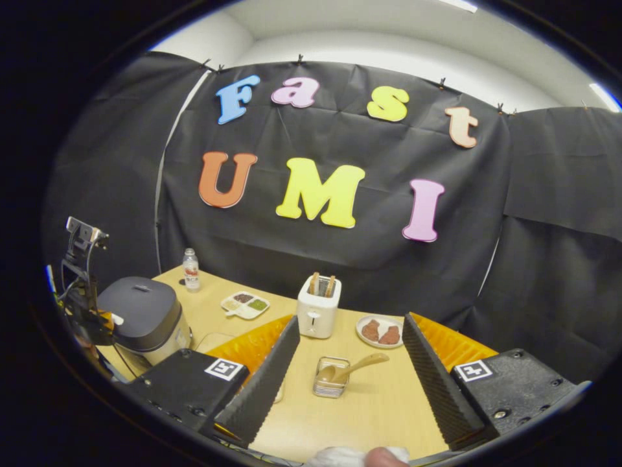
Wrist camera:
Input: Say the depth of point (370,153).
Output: I'd say 87.1 cm.
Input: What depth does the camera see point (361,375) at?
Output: Somewhere near 44.4 cm.
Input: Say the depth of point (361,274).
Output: It's 90.8 cm away.
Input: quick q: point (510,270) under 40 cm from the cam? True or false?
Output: false
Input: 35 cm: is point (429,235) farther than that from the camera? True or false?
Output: true
